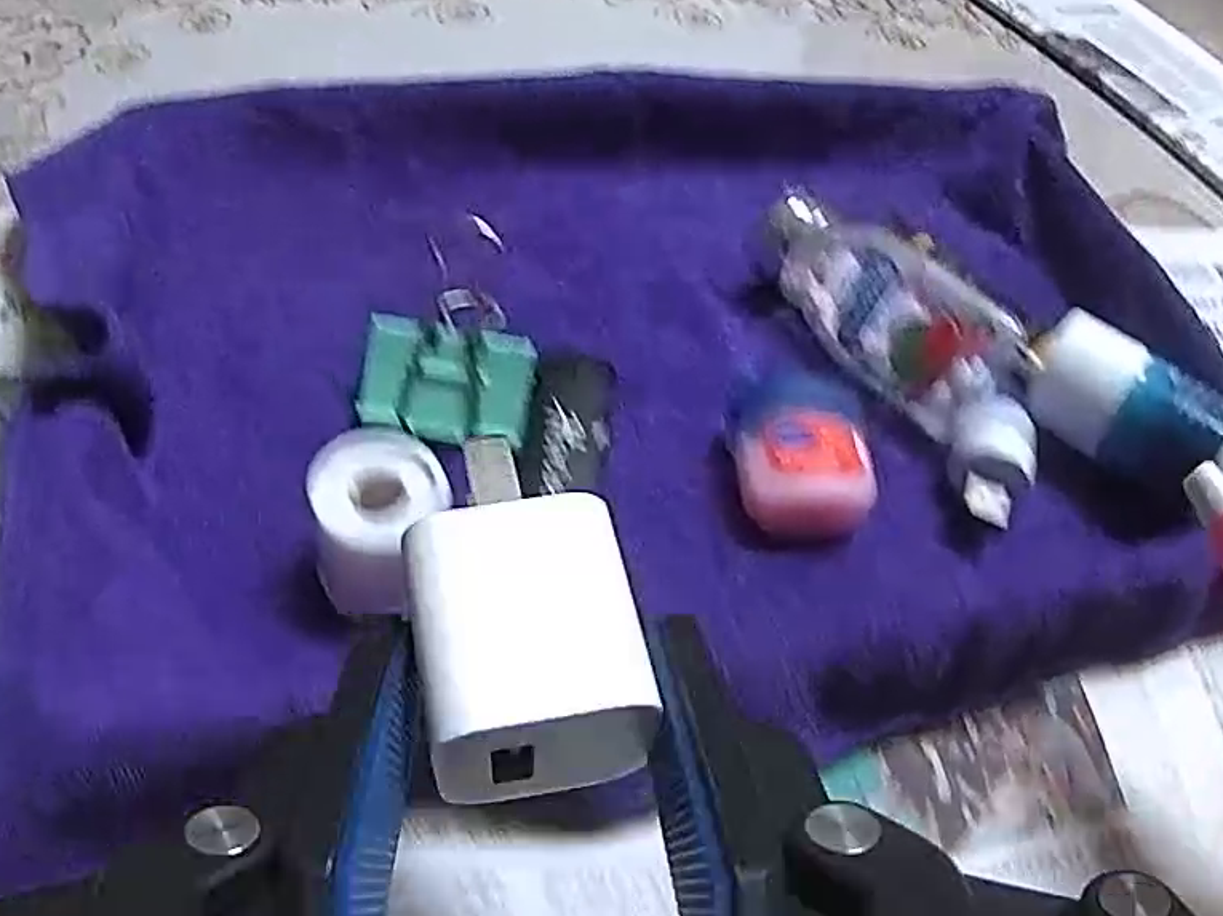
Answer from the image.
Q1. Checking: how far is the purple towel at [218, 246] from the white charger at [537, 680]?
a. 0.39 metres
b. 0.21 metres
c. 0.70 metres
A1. b

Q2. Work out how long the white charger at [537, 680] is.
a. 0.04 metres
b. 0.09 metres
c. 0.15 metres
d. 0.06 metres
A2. a

